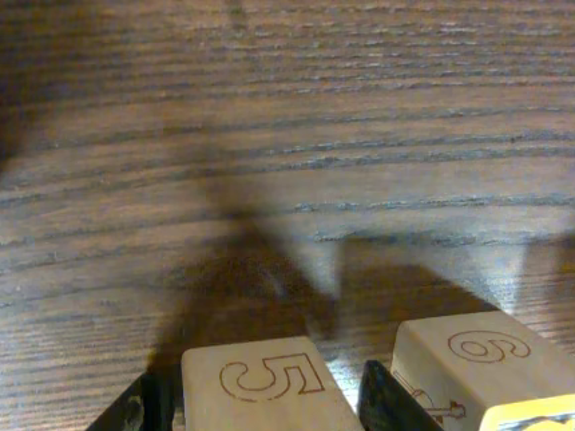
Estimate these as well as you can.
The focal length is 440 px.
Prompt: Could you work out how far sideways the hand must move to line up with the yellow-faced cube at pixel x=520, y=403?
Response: 52 millimeters to the right

